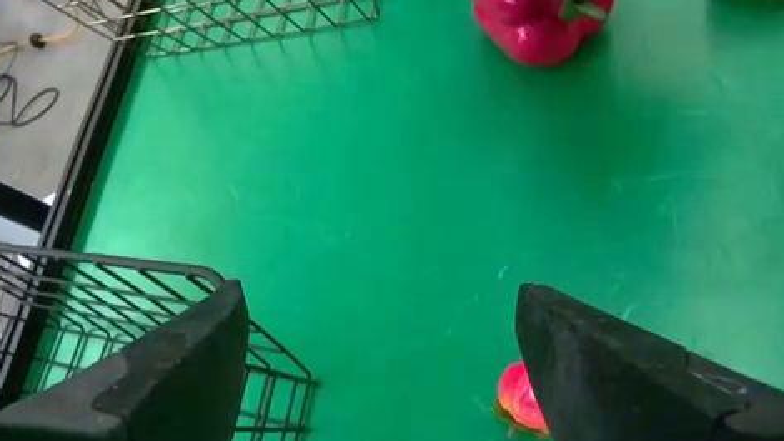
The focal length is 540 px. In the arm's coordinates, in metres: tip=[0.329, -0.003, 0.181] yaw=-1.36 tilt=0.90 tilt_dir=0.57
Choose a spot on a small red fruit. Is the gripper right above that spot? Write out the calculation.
Small red fruit: at (518, 396)
Going straight down, the gripper lands at: (504, 406)
Gap right in the image ≈ 0.007 m
Gap up in the image ≈ 0.003 m
Image right, in the arm's axes = (cos(yaw), sin(yaw)) = (cos(-1.36), sin(-1.36)) = (0.209, -0.978)
Image up, in the arm's axes = (-sin(yaw), cos(yaw)) = (0.978, 0.209)
Move = gap right × image right + gap up × image up = 0.007 × (0.209, -0.978) + 0.003 × (0.978, 0.209) = (0.004, -0.006) m
Goal = tip + move = (0.329, -0.003) + (0.004, -0.006) = (0.333, -0.009) m
Distance to move = √(0.004² + (-0.006)²) = 0.007 m
Lined up (within 0.02 m)? 0.007 < 0.02, so yes
